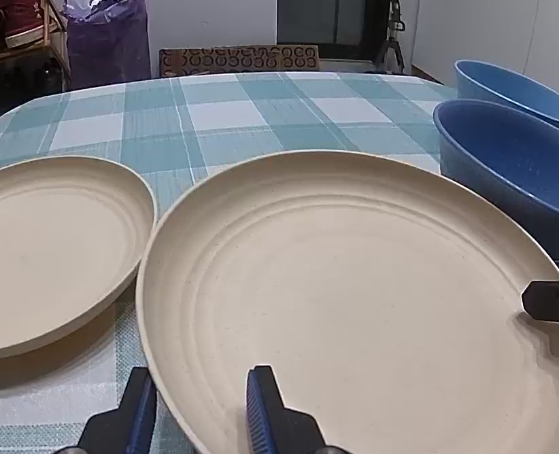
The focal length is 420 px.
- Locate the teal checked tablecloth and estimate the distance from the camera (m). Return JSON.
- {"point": [241, 111], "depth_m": 0.452}
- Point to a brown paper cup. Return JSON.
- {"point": null}
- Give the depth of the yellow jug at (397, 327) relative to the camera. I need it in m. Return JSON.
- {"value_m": null}
